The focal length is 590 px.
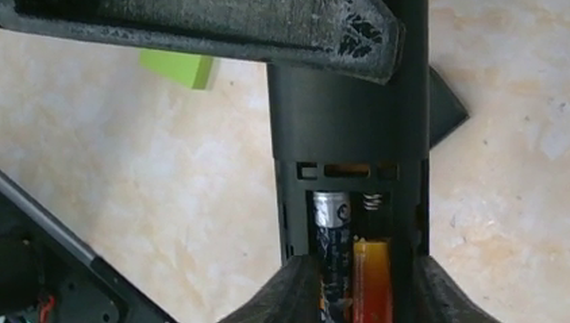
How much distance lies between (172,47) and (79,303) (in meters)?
0.390

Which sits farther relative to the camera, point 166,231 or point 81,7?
point 166,231

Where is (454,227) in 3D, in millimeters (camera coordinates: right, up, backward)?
(98, -38, -326)

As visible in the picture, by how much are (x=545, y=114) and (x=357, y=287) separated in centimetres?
20.1

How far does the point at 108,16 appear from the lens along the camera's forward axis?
0.136 meters

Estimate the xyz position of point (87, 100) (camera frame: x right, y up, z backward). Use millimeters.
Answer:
(-144, 45, -466)

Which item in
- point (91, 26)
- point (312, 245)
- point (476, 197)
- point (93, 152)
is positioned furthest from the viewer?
point (93, 152)

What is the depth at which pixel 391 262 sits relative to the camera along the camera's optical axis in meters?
0.147

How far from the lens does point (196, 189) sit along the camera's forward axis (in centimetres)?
41.9

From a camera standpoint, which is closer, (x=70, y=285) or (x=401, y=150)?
(x=401, y=150)

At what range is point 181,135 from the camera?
0.423m

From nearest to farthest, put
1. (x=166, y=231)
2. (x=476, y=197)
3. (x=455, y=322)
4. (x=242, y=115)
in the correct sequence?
(x=455, y=322) < (x=476, y=197) < (x=242, y=115) < (x=166, y=231)

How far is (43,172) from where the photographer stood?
0.495m

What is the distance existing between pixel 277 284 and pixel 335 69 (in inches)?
1.88

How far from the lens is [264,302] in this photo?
0.108m

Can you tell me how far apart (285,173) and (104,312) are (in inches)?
14.03

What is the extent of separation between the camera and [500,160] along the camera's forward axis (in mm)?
310

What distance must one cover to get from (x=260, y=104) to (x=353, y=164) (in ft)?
0.814

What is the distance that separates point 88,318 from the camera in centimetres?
46.9

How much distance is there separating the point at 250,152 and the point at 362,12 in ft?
0.899

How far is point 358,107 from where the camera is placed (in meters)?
0.139

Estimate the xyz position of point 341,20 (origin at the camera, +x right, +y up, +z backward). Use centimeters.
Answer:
(1.2, 3.0, -12.5)

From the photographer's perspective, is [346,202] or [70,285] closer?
[346,202]
